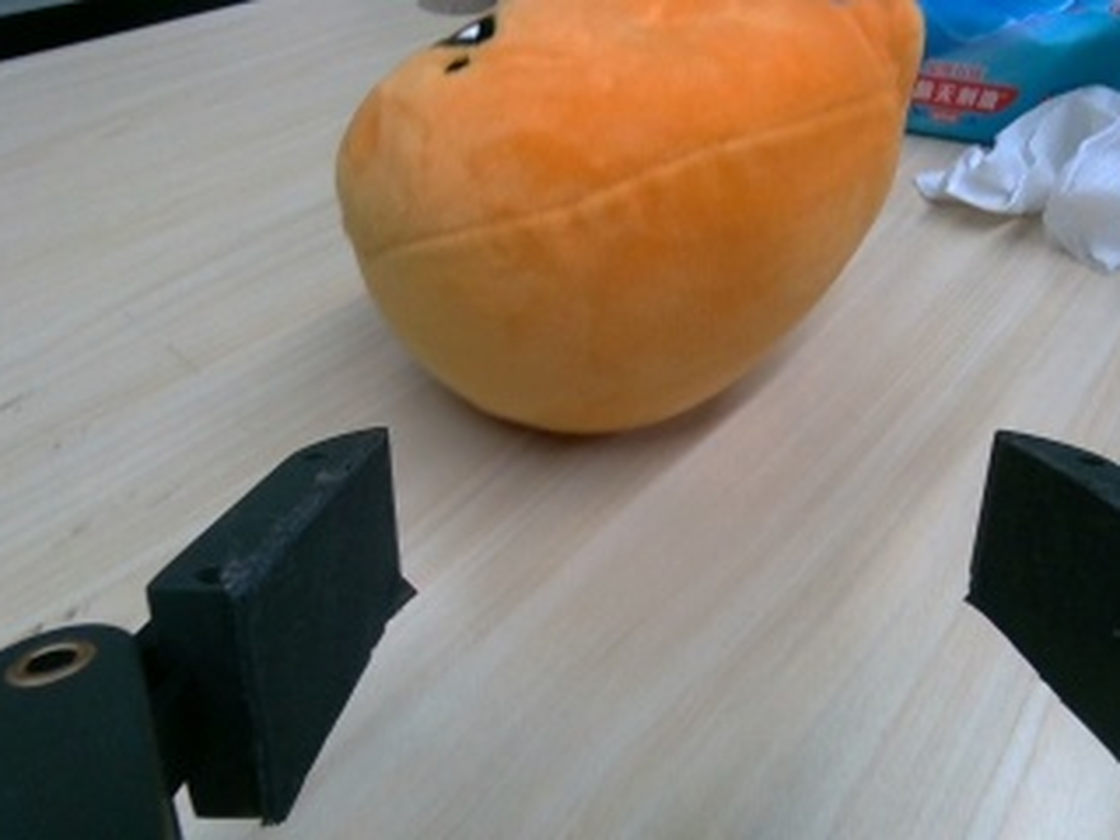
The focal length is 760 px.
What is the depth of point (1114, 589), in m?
0.07
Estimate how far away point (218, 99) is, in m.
0.36
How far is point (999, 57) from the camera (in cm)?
33.1
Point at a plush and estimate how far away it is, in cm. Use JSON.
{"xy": [621, 201], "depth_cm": 15.3}
